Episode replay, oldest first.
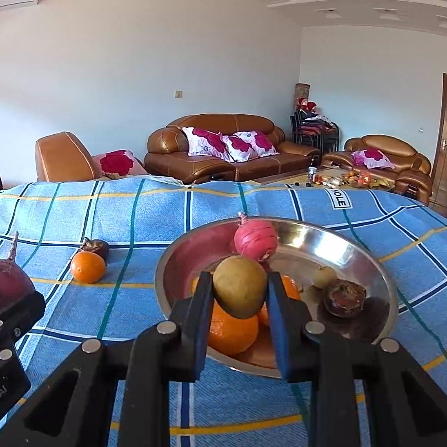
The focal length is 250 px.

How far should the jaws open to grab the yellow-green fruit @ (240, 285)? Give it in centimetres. 2.4
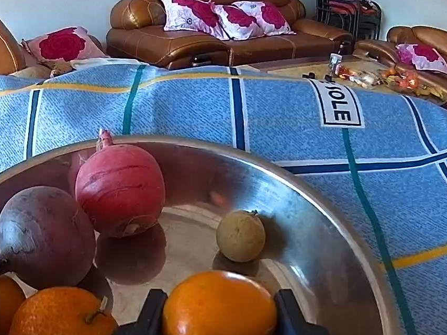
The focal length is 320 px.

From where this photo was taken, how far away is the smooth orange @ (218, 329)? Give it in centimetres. 9.2
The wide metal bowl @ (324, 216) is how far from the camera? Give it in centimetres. 15.8
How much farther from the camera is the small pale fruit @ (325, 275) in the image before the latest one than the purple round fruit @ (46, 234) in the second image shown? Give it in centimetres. 12.8
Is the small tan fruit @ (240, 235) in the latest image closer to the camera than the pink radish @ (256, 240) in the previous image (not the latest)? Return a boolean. True
